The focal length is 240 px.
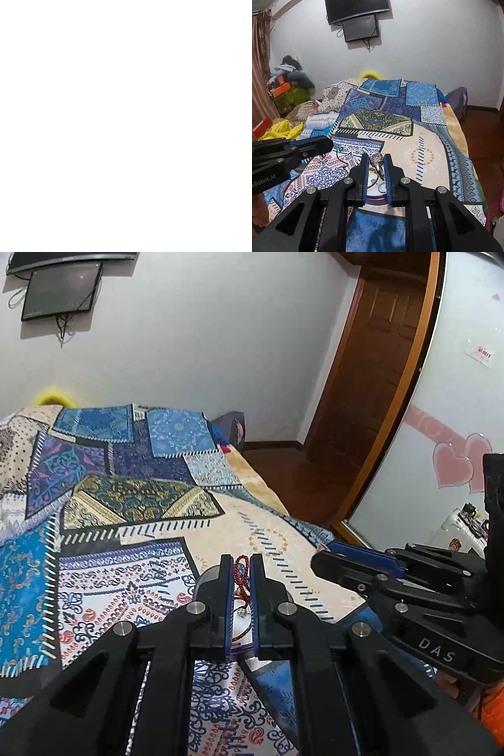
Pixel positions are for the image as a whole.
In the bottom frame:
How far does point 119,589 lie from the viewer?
221mm

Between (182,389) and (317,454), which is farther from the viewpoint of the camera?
(317,454)

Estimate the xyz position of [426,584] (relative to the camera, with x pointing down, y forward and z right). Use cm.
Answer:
(5.6, 12.7, 12.2)

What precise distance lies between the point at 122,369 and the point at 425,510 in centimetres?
172.2

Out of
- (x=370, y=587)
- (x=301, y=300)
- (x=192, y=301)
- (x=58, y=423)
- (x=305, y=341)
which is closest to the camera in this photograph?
(x=370, y=587)

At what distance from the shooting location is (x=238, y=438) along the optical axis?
4.829 ft

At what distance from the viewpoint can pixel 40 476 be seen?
32.4 centimetres

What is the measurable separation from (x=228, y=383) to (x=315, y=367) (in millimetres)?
864

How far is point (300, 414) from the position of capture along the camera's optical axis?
2090 millimetres

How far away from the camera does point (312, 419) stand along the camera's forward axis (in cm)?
208.9

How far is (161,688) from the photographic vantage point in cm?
4.3

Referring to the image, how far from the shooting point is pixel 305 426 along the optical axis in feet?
7.117

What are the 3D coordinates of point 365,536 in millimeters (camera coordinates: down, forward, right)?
(183, 1234, 641)

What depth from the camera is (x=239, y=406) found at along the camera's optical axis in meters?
1.662

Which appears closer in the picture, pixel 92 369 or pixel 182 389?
pixel 92 369

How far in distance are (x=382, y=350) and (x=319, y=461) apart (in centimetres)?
114.4

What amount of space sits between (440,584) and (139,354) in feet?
4.789

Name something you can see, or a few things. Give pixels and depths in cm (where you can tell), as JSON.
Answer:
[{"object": "patchwork cover", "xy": [127, 500], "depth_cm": 30.9}, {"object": "red cord bracelet", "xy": [241, 582]}]
